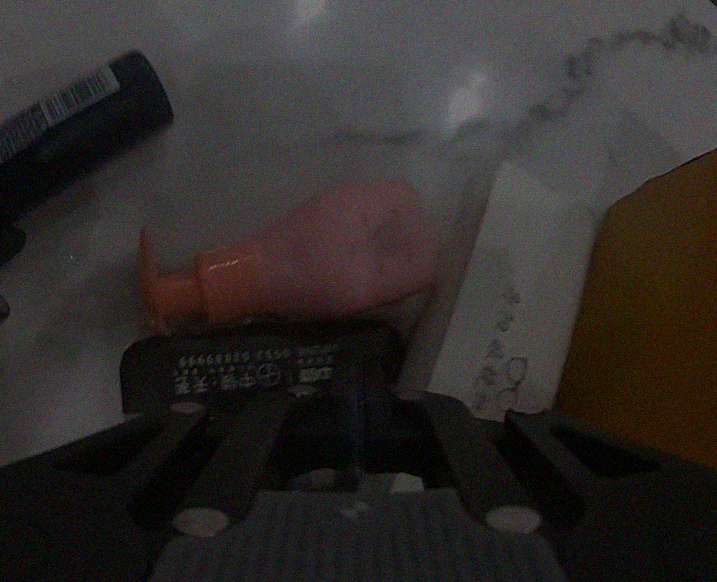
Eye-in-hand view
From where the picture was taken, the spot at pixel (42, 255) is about 18.4 cm away.
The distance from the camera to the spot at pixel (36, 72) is 19.3 cm.
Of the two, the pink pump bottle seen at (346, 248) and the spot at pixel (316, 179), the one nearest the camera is the pink pump bottle seen at (346, 248).
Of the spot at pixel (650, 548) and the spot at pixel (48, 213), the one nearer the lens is the spot at pixel (650, 548).
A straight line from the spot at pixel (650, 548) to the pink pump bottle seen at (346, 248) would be 13.6 cm long.
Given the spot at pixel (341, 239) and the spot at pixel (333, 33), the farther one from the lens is the spot at pixel (333, 33).
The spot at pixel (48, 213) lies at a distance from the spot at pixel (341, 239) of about 12.0 cm.
